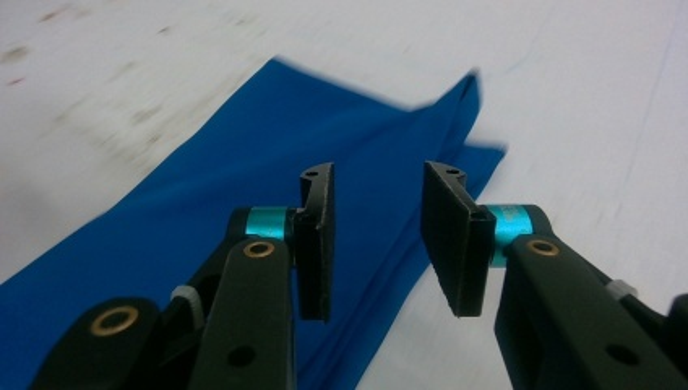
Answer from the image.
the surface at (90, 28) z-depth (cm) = 35.0
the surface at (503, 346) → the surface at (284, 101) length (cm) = 20.2
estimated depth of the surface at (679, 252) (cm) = 14.8
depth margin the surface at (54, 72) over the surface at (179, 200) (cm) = 11.1
